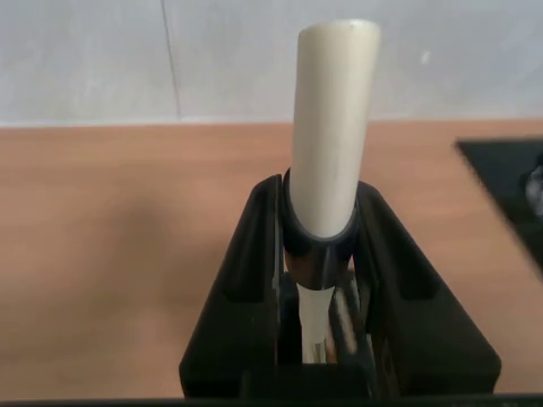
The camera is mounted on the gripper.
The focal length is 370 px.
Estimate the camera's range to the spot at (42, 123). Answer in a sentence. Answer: The camera is 64.6 cm from the spot at (42, 123).
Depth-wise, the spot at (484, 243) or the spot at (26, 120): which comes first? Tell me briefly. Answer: The spot at (484, 243), by the look of it.
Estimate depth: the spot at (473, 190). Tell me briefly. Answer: Roughly 62.5 cm.
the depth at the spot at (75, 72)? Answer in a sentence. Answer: It's roughly 60.0 cm from the lens.
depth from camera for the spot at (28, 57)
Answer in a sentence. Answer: It's 57.0 cm away.
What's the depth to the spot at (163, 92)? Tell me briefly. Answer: Around 64.9 cm.
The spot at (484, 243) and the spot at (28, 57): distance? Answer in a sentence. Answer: My estimate is 75.5 cm.
